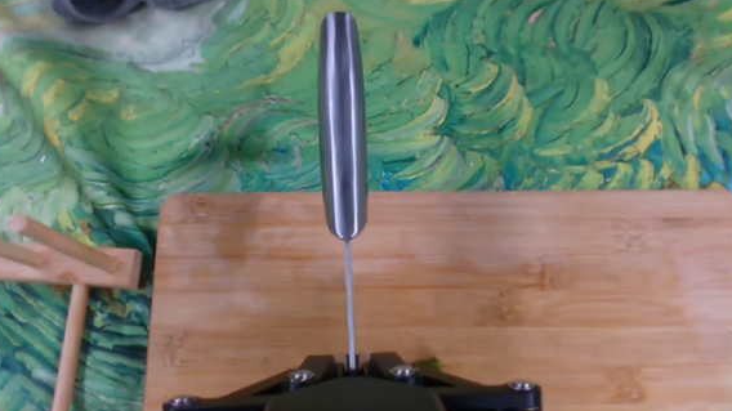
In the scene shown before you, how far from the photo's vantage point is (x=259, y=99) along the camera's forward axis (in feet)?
1.219

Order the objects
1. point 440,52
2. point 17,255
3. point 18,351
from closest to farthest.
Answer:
1. point 17,255
2. point 18,351
3. point 440,52

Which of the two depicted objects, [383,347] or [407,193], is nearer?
[383,347]

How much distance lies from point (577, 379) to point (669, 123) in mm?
175

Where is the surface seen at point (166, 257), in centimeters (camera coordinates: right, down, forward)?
(-11.5, 3.0, 33.5)

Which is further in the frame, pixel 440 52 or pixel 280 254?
pixel 440 52

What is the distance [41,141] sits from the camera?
36.8 centimetres

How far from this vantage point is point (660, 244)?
33.5cm

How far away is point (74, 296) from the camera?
0.332 metres

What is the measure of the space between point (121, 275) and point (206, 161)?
0.084 meters

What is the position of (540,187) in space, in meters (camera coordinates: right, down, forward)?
(0.108, -0.011, 0.361)

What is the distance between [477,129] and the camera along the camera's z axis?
14.64 inches

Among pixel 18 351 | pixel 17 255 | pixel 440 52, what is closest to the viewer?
pixel 17 255

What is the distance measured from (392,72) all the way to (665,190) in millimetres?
185

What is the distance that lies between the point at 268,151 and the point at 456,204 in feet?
0.399

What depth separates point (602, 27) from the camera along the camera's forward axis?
0.391 meters

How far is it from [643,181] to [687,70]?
0.084 m

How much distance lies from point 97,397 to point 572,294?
0.896 feet

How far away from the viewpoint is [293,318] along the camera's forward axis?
32.4 centimetres

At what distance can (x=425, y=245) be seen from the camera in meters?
0.335

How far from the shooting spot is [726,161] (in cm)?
36.5

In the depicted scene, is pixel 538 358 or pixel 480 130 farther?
pixel 480 130

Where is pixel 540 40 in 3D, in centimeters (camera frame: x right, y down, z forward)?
(11.5, -10.9, 38.9)
